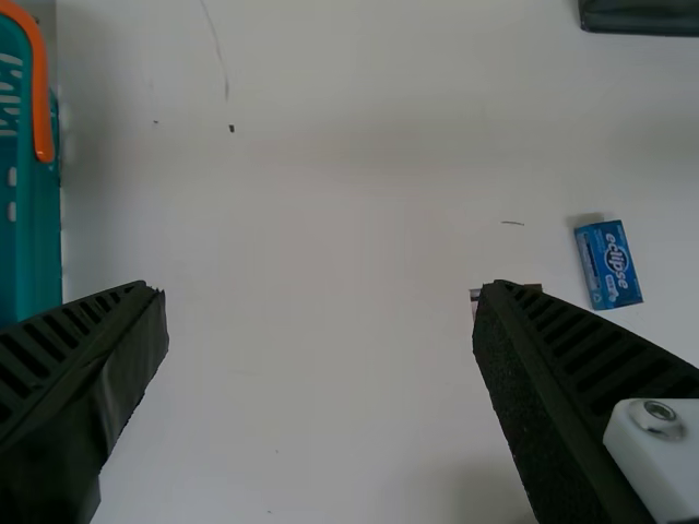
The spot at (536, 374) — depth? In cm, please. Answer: 8.0 cm
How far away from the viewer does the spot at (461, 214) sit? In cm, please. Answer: 37.5 cm
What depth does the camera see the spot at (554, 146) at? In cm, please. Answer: 40.6 cm
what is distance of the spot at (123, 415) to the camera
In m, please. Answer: 0.091 m
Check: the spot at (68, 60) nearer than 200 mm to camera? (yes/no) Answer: No
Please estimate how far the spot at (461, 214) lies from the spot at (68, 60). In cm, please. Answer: 34.4 cm
